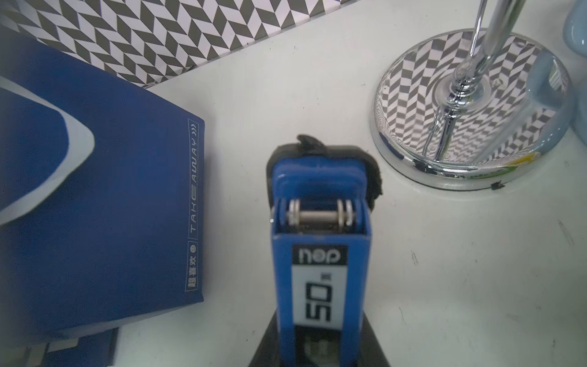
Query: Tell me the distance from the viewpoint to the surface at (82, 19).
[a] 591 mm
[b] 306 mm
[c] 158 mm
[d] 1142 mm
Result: b
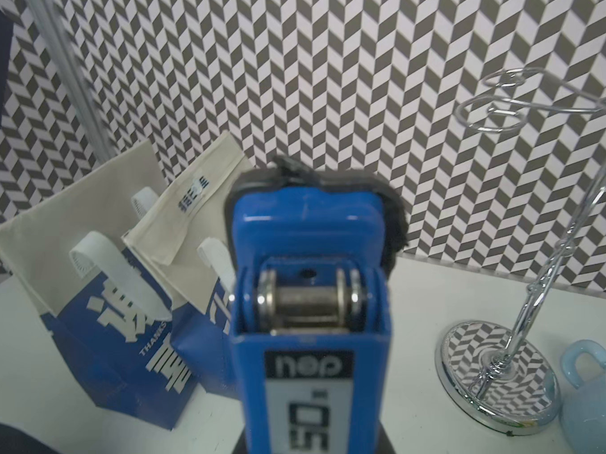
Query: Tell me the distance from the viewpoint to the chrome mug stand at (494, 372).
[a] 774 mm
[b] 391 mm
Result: b
